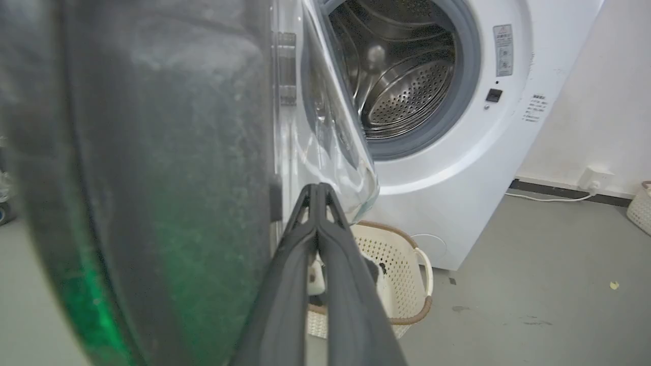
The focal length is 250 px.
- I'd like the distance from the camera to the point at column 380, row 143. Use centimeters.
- approximately 54.2 cm
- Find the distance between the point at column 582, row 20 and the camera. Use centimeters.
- approximately 34.1 cm
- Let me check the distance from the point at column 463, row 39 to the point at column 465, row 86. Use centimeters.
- approximately 7.8 cm
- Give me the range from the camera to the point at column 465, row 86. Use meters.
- approximately 0.436 m
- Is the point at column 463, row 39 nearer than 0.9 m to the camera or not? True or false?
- true
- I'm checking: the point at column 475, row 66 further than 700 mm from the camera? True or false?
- false
